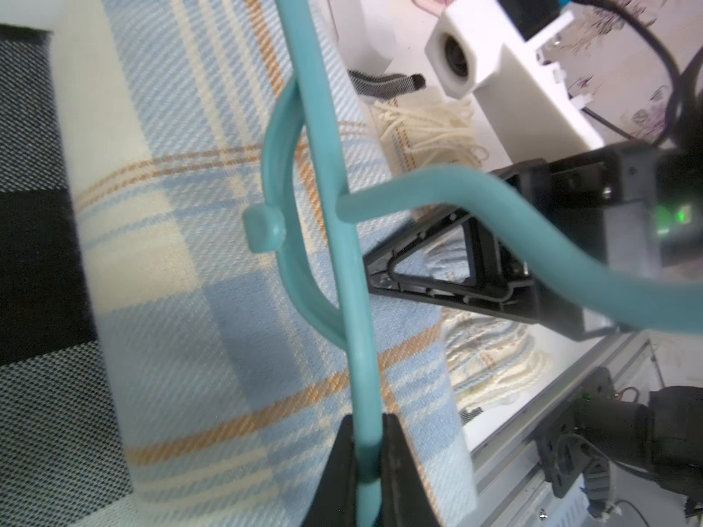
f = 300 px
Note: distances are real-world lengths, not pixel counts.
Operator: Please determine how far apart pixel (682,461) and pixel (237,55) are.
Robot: It comes to 456 mm.
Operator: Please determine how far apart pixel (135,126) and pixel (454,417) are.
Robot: It comes to 198 mm.
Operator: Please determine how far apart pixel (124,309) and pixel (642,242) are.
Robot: It comes to 202 mm.
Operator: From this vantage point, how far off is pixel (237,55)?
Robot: About 134 mm from the camera.
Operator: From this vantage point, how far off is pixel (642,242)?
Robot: Roughly 94 mm from the viewpoint.
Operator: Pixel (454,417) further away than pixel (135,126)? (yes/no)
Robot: yes
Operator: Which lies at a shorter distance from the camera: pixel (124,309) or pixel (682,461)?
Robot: It's pixel (124,309).
